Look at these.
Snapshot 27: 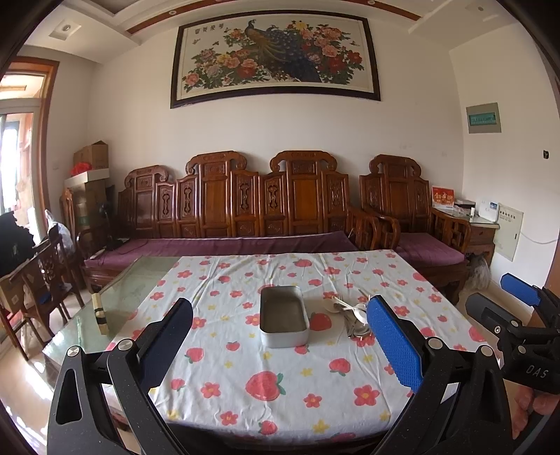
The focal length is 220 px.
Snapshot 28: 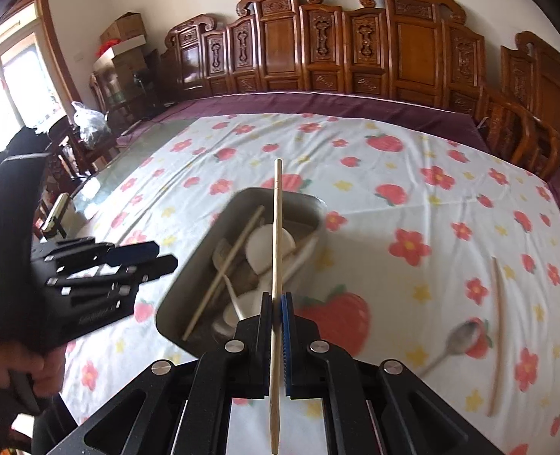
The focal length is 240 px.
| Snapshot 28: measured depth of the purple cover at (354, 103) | 0.9 m |
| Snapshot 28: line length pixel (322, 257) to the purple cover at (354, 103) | 0.9 m |
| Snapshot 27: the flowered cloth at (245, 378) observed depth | 0.4 m |
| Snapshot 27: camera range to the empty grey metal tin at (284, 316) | 0.6 m |
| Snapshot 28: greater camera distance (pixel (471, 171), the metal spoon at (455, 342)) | Pixel (471, 171) |
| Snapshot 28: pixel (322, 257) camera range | 0.3 m |
